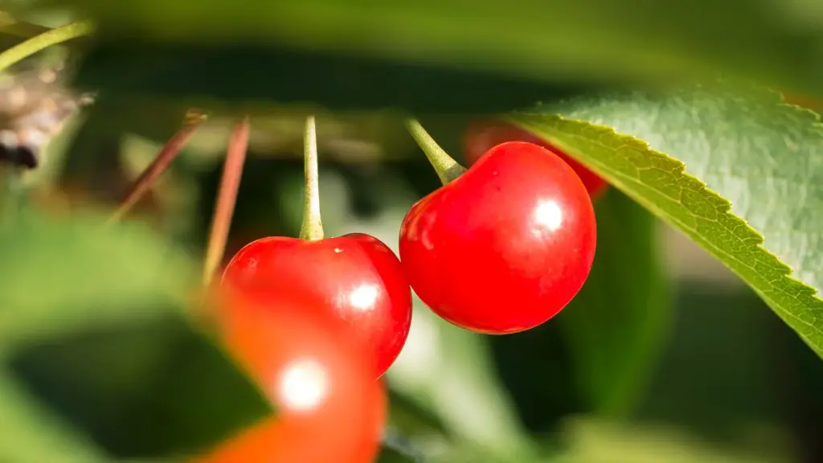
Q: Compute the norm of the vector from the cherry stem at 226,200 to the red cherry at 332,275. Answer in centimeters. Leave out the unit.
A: 3.8
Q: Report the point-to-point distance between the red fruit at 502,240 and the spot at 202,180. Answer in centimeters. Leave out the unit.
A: 11.1
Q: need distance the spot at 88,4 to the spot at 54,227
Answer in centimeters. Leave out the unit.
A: 1.3
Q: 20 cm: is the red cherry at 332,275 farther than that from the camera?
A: No
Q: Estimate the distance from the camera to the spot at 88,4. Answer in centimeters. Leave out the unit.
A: 7.2
